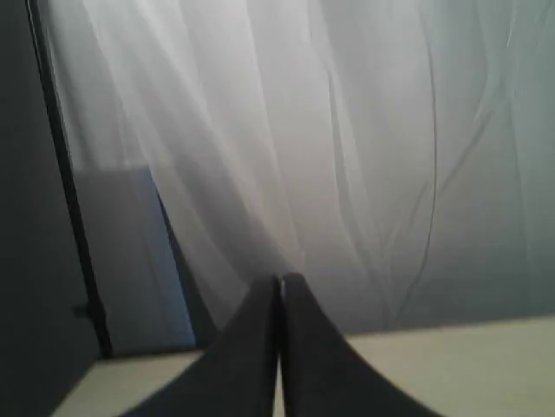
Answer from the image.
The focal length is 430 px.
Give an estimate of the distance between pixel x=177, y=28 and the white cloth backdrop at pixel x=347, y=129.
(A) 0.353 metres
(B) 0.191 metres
(A)
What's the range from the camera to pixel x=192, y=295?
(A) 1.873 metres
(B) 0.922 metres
(B)
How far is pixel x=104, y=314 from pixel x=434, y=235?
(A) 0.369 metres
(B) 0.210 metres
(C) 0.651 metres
(C)
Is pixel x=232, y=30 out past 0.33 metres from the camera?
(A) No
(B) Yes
(B)
